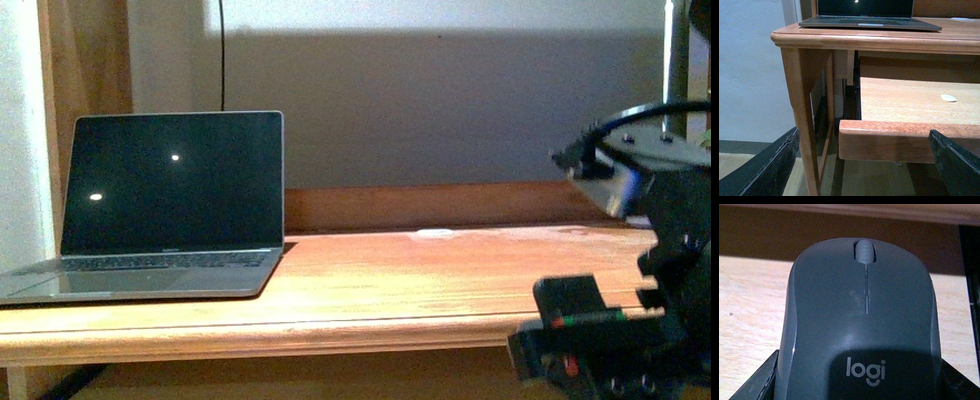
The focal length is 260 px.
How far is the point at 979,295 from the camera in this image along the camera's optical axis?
195 mm

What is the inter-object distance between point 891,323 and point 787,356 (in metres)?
0.04

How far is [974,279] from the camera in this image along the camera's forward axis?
0.20 meters

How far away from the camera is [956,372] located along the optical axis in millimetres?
87

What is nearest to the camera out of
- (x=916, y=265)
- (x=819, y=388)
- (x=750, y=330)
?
(x=819, y=388)

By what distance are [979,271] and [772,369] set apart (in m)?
0.18

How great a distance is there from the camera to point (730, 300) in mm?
185

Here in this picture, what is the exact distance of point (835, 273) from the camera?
0.09 m

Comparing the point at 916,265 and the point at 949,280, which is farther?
the point at 949,280

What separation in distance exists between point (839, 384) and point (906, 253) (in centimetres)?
6.0

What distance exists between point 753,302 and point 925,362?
0.14 meters

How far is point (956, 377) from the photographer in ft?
0.28

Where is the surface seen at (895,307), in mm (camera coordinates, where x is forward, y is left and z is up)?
(88, -15, -2)

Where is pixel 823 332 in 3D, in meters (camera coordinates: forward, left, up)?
(0.081, 0.008, -0.009)

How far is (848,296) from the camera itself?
8.7 cm

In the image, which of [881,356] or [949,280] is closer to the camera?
[881,356]

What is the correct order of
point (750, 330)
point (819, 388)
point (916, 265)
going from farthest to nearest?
point (750, 330)
point (916, 265)
point (819, 388)

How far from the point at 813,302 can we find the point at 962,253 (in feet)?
0.55

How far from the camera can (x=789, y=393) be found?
75 millimetres

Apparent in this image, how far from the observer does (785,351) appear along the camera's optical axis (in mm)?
81

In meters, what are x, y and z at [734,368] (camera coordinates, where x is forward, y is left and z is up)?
(0.165, 0.076, -0.044)

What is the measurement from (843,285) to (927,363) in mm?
37

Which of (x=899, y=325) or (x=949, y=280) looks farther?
(x=949, y=280)
